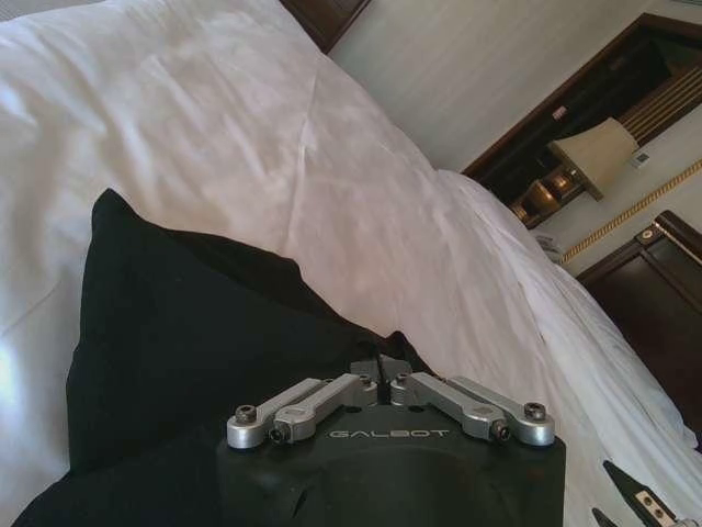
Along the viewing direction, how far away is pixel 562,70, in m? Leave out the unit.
3.32
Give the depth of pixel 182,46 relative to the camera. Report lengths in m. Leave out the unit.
0.59
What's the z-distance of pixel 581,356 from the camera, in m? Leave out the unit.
0.97
